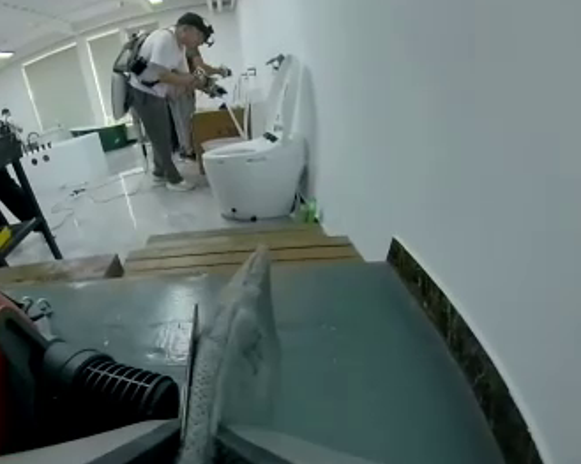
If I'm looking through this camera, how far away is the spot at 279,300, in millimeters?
705
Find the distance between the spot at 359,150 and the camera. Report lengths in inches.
45
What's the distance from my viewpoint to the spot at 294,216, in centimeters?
185
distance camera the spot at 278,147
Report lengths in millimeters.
1657
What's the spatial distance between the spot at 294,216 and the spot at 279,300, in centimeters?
119
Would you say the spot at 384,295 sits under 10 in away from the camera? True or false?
False
